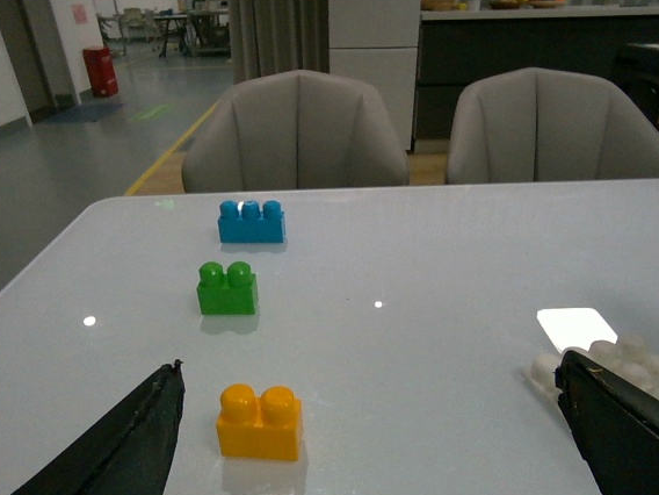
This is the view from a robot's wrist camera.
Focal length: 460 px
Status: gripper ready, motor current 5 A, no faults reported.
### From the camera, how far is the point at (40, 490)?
6.3 centimeters

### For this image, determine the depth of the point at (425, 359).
47.2 centimeters

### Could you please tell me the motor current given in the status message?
The motor current is given as 5 A.

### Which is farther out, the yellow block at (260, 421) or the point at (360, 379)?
The point at (360, 379)

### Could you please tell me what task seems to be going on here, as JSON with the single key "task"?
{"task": "picking up or arranging toy blocks on a table"}

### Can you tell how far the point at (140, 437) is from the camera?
7.8 centimeters

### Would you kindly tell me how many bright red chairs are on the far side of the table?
The chairs on the far side of the table aren't bright red; there are two in view, and they're grey.

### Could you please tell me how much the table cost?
I'm sorry, but I can't tell the table's price from a photo.

